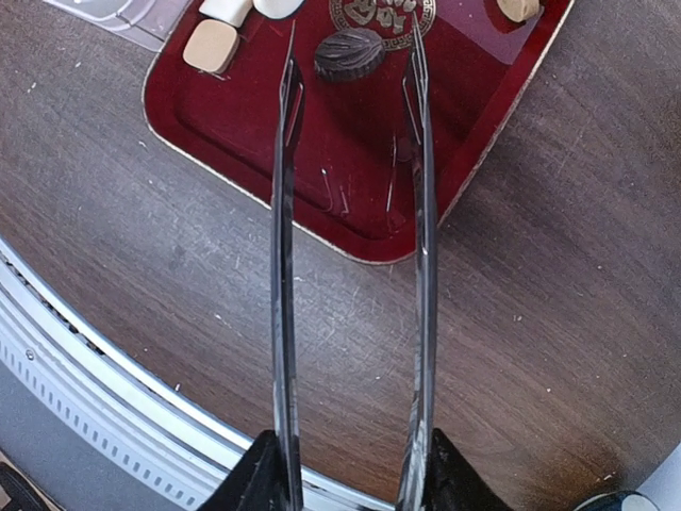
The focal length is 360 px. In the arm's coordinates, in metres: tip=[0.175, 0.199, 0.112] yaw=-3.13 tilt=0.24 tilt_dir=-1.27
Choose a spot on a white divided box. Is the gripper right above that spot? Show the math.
White divided box: at (145, 21)
Going straight down, the gripper lands at: (363, 316)
Offset right in the image ≈ -0.097 m
Offset up in the image ≈ 0.156 m
Image right, in the arm's axes = (cos(yaw), sin(yaw)) = (cos(-3.13), sin(-3.13)) = (-1.000, -0.012)
Image up, in the arm's axes = (-sin(yaw), cos(yaw)) = (0.012, -1.000)
Move = offset right · image right + offset up · image up = -0.097 · (-1.000, -0.012) + 0.156 · (0.012, -1.000) = (0.099, -0.155) m
Goal = tip + move = (0.175, 0.199) + (0.099, -0.155) = (0.274, 0.044) m
Length of the move = √(0.099² + (-0.155)²) = 0.184 m
Lined up (within 0.02 m)? 0.184 ≥ 0.02, so no
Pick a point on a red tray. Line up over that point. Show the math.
Red tray: at (353, 185)
Going straight down, the gripper lands at: (363, 316)
Offset right in the image ≈ -0.003 m
Offset up in the image ≈ 0.070 m
Image right, in the arm's axes = (cos(yaw), sin(yaw)) = (cos(-3.13), sin(-3.13)) = (-1.000, -0.012)
Image up, in the arm's axes = (-sin(yaw), cos(yaw)) = (0.012, -1.000)
Move = offset right · image right + offset up · image up = -0.003 · (-1.000, -0.012) + 0.070 · (0.012, -1.000) = (0.004, -0.070) m
Goal = tip + move = (0.175, 0.199) + (0.004, -0.070) = (0.179, 0.129) m
Length of the move = √(0.004² + (-0.070)²) = 0.070 m
Lined up before the move (within 0.02 m)? 0.070 ≥ 0.02, so no
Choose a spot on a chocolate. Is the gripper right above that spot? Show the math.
Chocolate: at (351, 53)
Going straight down, the gripper lands at: (363, 316)
Offset right in the image ≈ -0.002 m
Offset up in the image ≈ 0.136 m
Image right, in the arm's axes = (cos(yaw), sin(yaw)) = (cos(-3.13), sin(-3.13)) = (-1.000, -0.012)
Image up, in the arm's axes = (-sin(yaw), cos(yaw)) = (0.012, -1.000)
Move = offset right · image right + offset up · image up = -0.002 · (-1.000, -0.012) + 0.136 · (0.012, -1.000) = (0.004, -0.136) m
Goal = tip + move = (0.175, 0.199) + (0.004, -0.136) = (0.179, 0.063) m
Length of the move = √(0.004² + (-0.136)²) = 0.136 m
Lined up (within 0.02 m)? 0.136 ≥ 0.02, so no
